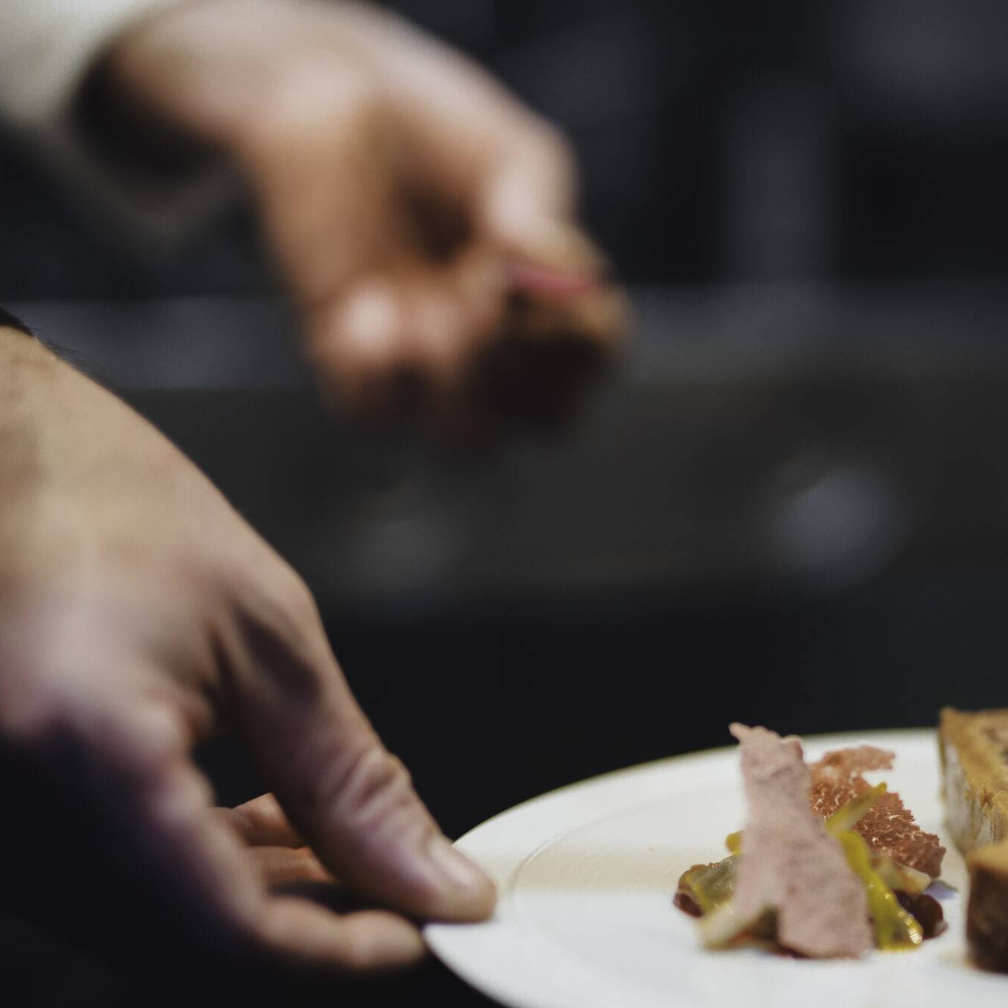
Operator: Depth to the cured meat garnish near column 794, row 854, please. Tell me briefly.
Robot: Around 428 mm.
Operator: distance camera the point at column 23, row 491
Tell me briefly.
Robot: 392 mm, roughly.
Operator: please estimate depth for the point at column 154, row 783
Tell me briefly.
Robot: Around 373 mm.
Operator: What is the depth value of the point at column 375, row 945? Tell me briefly.
Robot: Roughly 405 mm.
Operator: In this picture, how far from the camera is the point at column 45, row 613? Tell me briefly.
Robot: Roughly 374 mm from the viewpoint.
Operator: What's the 3D distance the cured meat garnish near column 794, row 854 to the point at column 375, row 945? Tell me briefly.
Robot: Best guess: 82 mm.
Operator: Roughly how far is the point at column 154, row 783 from the point at column 45, row 613 in the actual scene? Tell me briefly.
Robot: Close to 35 mm.
